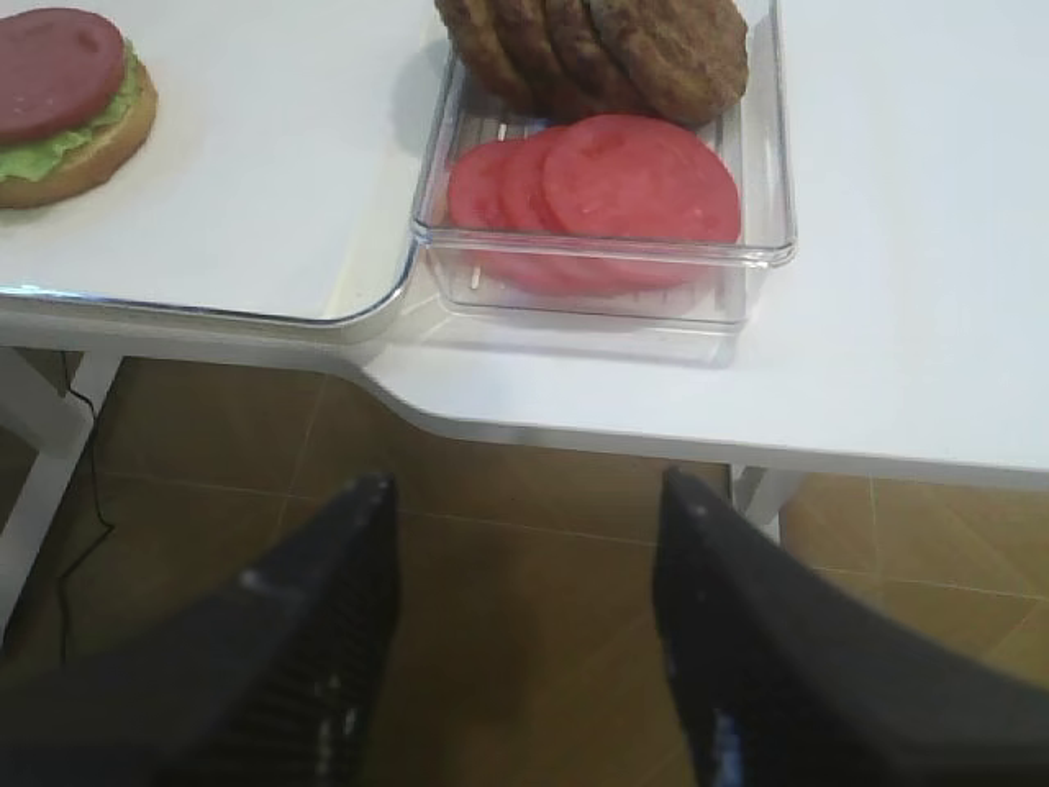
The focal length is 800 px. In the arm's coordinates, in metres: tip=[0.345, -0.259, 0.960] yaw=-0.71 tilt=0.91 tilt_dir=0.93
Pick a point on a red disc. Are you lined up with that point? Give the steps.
Red disc: at (59, 53)
Spot straight below the gripper: (567, 688)
Error right in the image ≈ -0.216 m
Error up in the image ≈ 0.262 m
Image right, in the arm's axes = (cos(yaw), sin(yaw)) = (cos(-0.71), sin(-0.71)) = (0.758, -0.652)
Image up, in the arm's axes = (-sin(yaw), cos(yaw)) = (0.652, 0.758)
Move = error right × image right + error up × image up = -0.216 × (0.758, -0.652) + 0.262 × (0.652, 0.758) = (0.007, 0.339) m
Goal = tip + move = (0.345, -0.259) + (0.007, 0.339) = (0.352, 0.080) m
Length of the move = √(0.007² + 0.339²) = 0.339 m
Lined up (within 0.02 m)? 0.339 ≥ 0.02, so no
